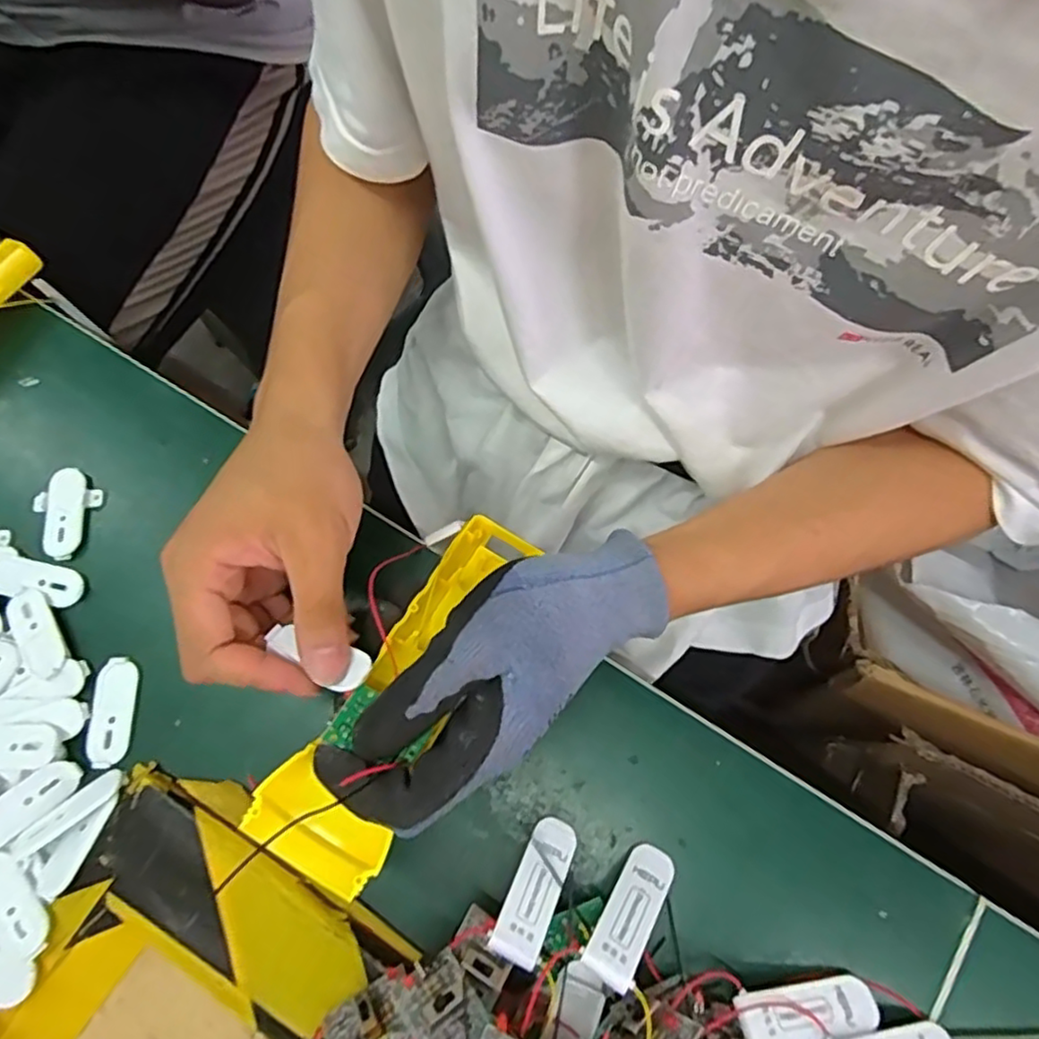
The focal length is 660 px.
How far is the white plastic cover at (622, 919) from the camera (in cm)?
27.3
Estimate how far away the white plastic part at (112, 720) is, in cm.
31.9
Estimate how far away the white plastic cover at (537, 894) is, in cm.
27.8
